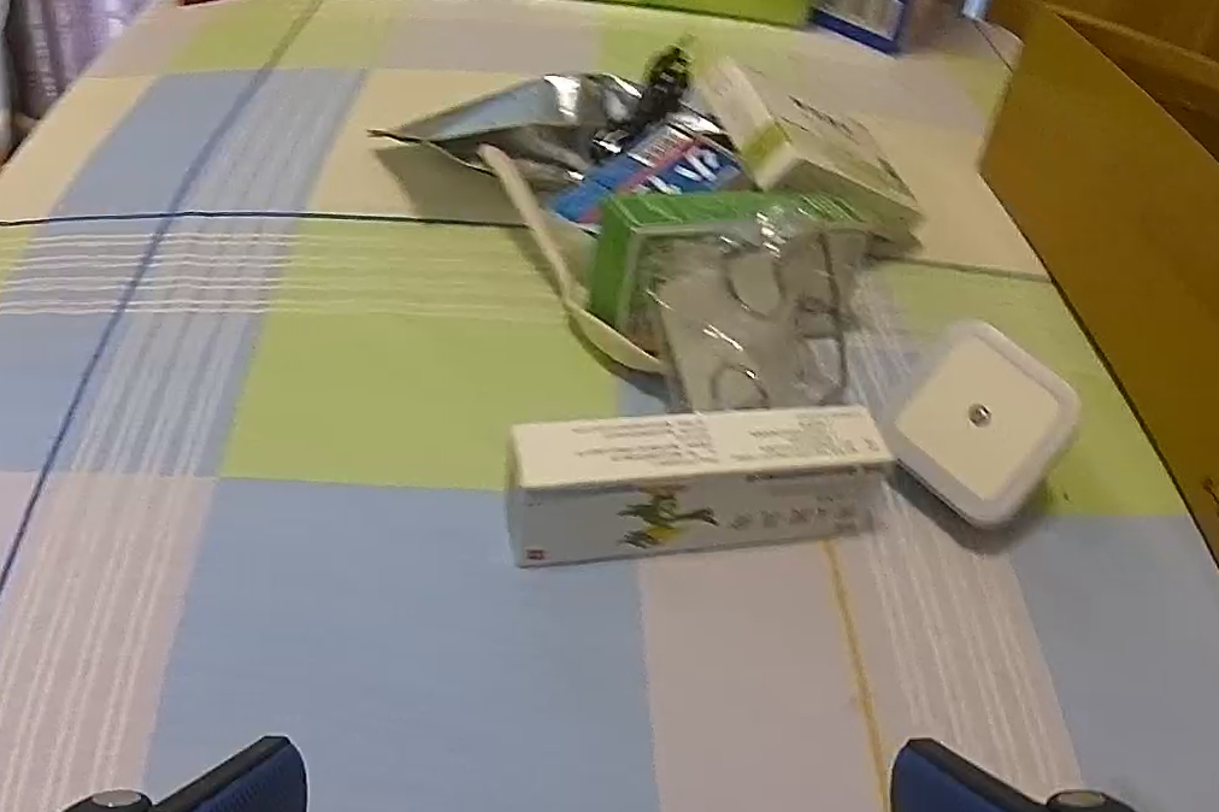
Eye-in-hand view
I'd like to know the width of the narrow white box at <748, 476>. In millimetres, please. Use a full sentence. Side to side, the width of the narrow white box at <748, 476> is about 46 millimetres.
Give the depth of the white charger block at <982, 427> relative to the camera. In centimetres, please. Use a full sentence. Looking through the camera, the white charger block at <982, 427> is about 31.4 centimetres away.
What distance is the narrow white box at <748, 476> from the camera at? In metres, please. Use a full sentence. The distance between the lens and the narrow white box at <748, 476> is 0.285 metres.
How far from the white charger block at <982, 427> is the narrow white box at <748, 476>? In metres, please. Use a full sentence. The Euclidean distance from the narrow white box at <748, 476> to the white charger block at <982, 427> measures 0.102 metres.
